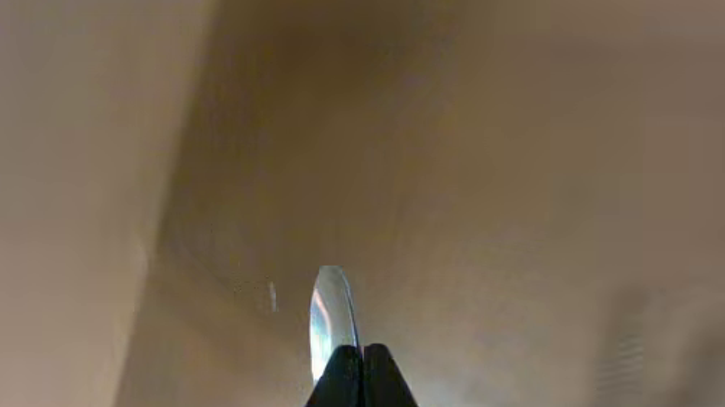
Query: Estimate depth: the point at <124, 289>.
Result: 52.1 cm
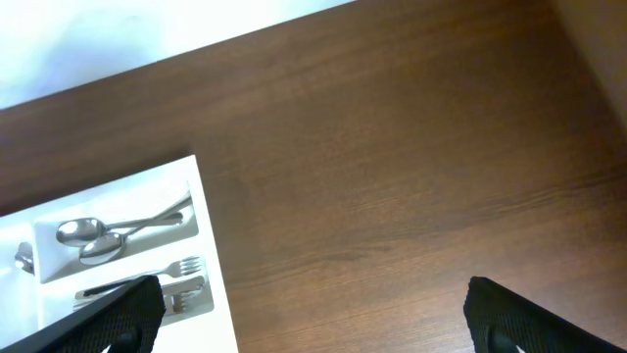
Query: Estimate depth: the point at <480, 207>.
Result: 45.3 cm
